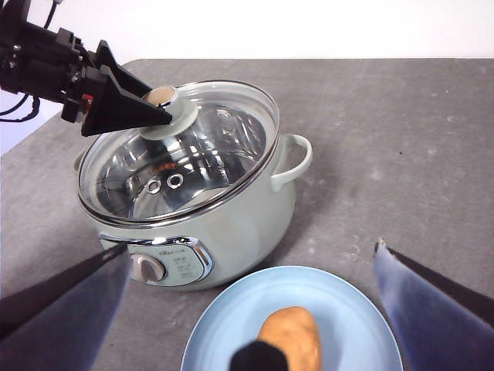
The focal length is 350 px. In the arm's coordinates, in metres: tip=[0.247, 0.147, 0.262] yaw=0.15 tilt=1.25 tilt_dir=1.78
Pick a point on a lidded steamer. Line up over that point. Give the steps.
Lidded steamer: at (231, 217)
Spot straight below the gripper: below the picture
Offset right in the picture ≈ -0.043 m
Offset up in the picture ≈ 0.155 m
Picture right, in the arm's axes = (cos(yaw), sin(yaw)) = (cos(0.15), sin(0.15)) = (0.989, 0.149)
Picture up, in the arm's axes = (-sin(yaw), cos(yaw)) = (-0.149, 0.989)
Move = offset right × picture right + offset up × picture up = -0.043 × (0.989, 0.149) + 0.155 × (-0.149, 0.989) = (-0.066, 0.147) m
New position = tip + move = (0.247, 0.147) + (-0.066, 0.147) = (0.181, 0.294) m
Distance to move = √((-0.066)² + 0.147²) = 0.161 m
Lined up before moving (within 0.02 m)? 0.161 ≥ 0.02, so no
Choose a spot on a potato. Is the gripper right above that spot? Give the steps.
Potato: at (289, 341)
Spot straight below the gripper: below the picture
Offset right in the picture ≈ 0.000 m
Offset up in the picture ≈ 0.057 m
Picture right, in the arm's axes = (cos(yaw), sin(yaw)) = (cos(0.15), sin(0.15)) = (0.989, 0.149)
Picture up, in the arm's axes = (-sin(yaw), cos(yaw)) = (-0.149, 0.989)
Move = offset right × picture right + offset up × picture up = 0.000 × (0.989, 0.149) + 0.057 × (-0.149, 0.989) = (-0.008, 0.056) m
New position = tip + move = (0.247, 0.147) + (-0.008, 0.056) = (0.239, 0.203) m
Distance to move = √((-0.008)² + 0.056²) = 0.057 m
Lined up (within 0.02 m)? 0.057 ≥ 0.02, so no
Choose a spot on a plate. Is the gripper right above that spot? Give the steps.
Plate: at (223, 325)
Spot straight below the gripper: below the picture
Offset right in the picture ≈ -0.071 m
Offset up in the picture ≈ 0.104 m
Picture right, in the arm's axes = (cos(yaw), sin(yaw)) = (cos(0.15), sin(0.15)) = (0.989, 0.149)
Picture up, in the arm's axes = (-sin(yaw), cos(yaw)) = (-0.149, 0.989)
Move = offset right × picture right + offset up × picture up = -0.071 × (0.989, 0.149) + 0.104 × (-0.149, 0.989) = (-0.086, 0.092) m
New position = tip + move = (0.247, 0.147) + (-0.086, 0.092) = (0.161, 0.239) m
Distance to move = √((-0.086)² + 0.092²) = 0.126 m
Lined up (within 0.02 m)? 0.126 ≥ 0.02, so no
